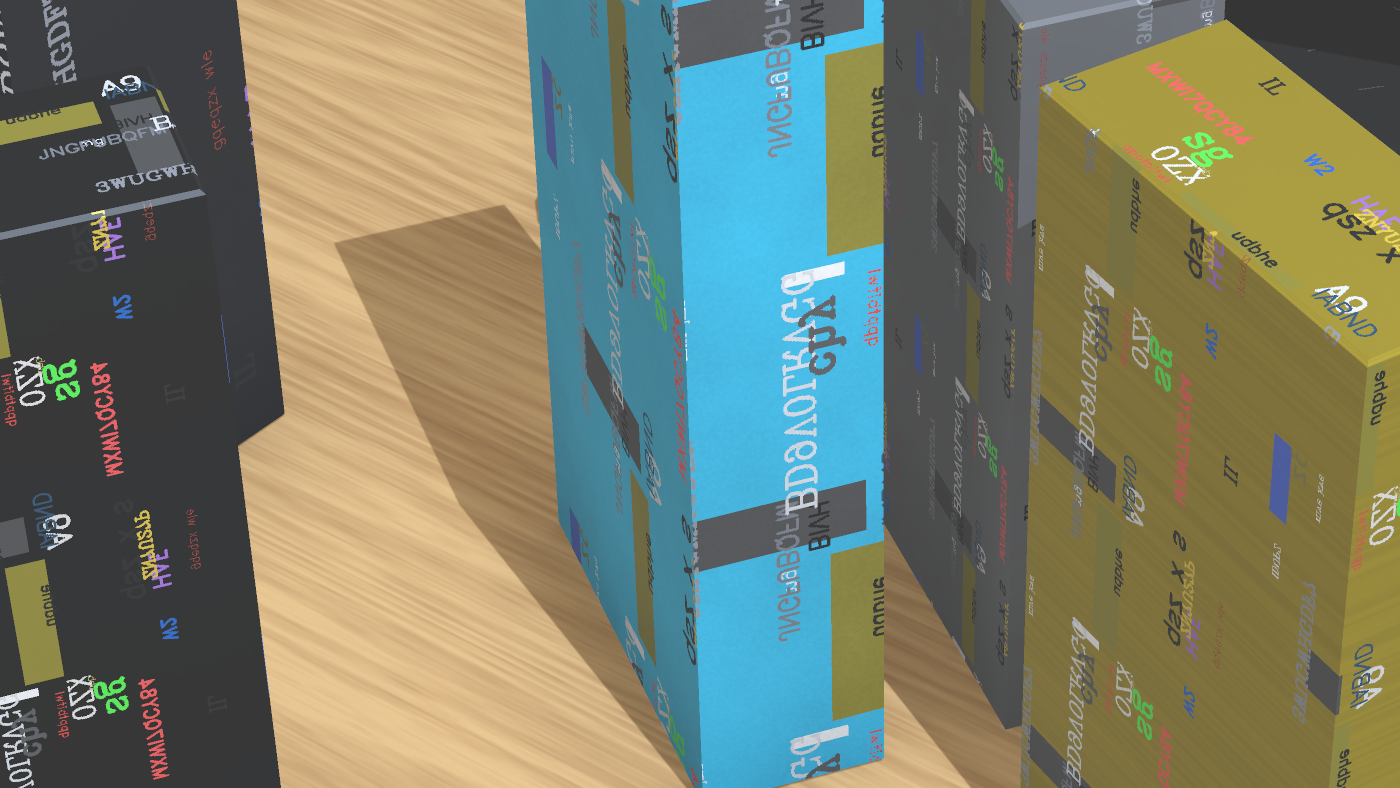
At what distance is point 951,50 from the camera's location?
2.450 feet

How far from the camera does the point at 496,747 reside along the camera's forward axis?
0.811m

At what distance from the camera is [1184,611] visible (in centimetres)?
69.3

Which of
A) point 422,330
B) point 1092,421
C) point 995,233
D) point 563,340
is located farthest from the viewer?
point 422,330

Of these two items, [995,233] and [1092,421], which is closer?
[1092,421]

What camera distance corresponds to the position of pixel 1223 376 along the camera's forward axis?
655 mm

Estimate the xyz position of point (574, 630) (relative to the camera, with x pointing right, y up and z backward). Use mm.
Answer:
(-26, -48, -837)

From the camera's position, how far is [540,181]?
31.71 inches

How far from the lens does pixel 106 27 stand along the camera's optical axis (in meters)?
0.802

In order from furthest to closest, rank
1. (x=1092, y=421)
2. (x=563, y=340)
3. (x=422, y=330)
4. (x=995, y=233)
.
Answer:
(x=422, y=330), (x=563, y=340), (x=995, y=233), (x=1092, y=421)

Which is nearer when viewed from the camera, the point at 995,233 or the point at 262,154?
the point at 995,233

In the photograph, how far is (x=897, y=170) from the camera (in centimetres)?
79.5

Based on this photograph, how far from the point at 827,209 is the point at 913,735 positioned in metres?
0.137

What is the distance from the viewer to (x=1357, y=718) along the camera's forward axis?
66.3cm

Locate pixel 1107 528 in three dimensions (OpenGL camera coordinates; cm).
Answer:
(7.0, -2.3, -70.8)

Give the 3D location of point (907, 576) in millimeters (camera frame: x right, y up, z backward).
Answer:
(43, -38, -847)

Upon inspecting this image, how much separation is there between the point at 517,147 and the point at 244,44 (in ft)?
0.273

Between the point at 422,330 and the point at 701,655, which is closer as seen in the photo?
the point at 701,655

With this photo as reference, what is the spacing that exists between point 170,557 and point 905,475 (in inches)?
7.44

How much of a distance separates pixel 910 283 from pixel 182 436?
17.5 centimetres

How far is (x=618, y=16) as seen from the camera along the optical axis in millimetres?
717

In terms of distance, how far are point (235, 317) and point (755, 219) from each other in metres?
0.188

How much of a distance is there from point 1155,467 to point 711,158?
9.2 cm
